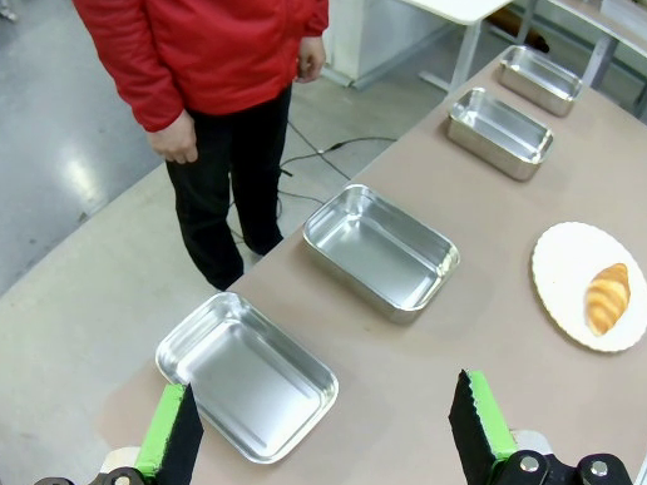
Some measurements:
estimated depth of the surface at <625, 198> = 73cm
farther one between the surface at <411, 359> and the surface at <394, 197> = The surface at <394, 197>
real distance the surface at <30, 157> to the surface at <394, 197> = 205cm
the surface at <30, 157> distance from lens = 194cm
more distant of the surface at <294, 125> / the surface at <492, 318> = The surface at <294, 125>
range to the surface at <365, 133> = 210cm
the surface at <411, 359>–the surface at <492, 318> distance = 13cm
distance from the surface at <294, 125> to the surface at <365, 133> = 34cm
